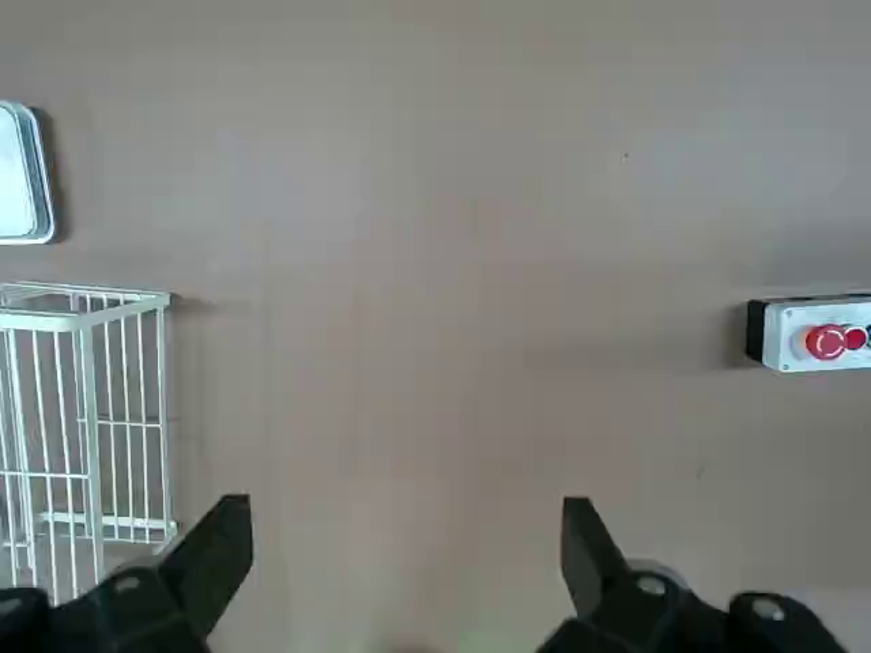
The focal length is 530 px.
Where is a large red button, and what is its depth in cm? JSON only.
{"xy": [826, 339], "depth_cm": 54.1}
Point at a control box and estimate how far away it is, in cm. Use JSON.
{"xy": [796, 333], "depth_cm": 55.6}
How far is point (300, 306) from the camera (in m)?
0.621
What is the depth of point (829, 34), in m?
0.561
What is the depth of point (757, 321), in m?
0.602
